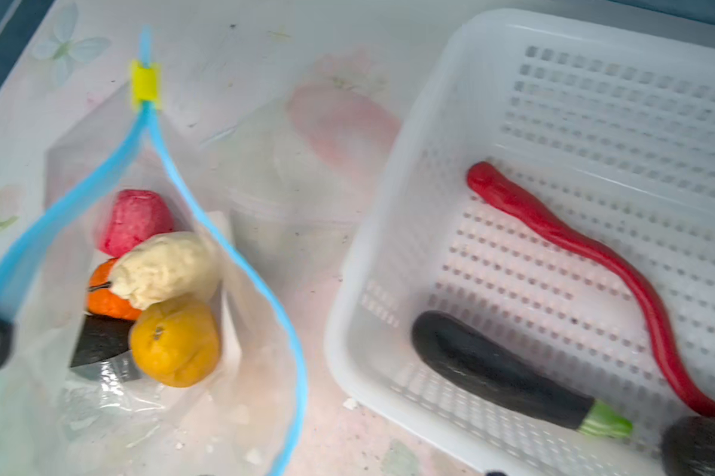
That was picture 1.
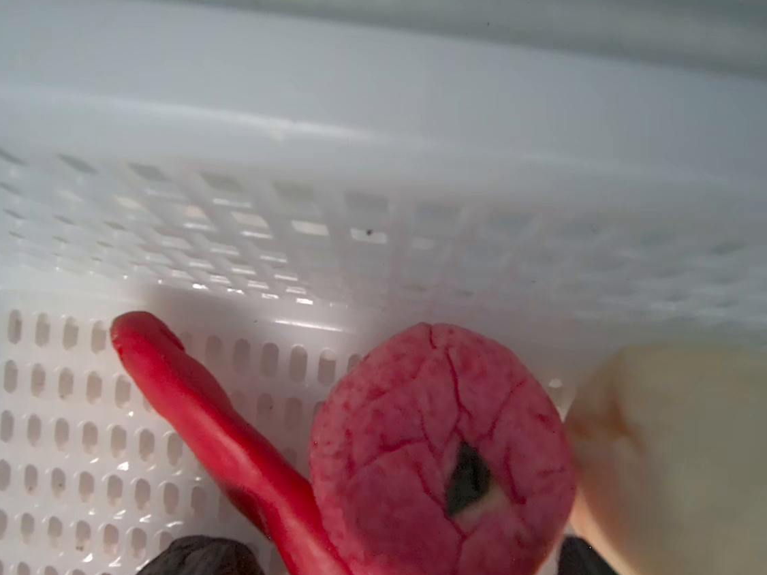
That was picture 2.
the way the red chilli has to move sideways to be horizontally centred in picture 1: left.
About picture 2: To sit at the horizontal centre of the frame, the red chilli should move right.
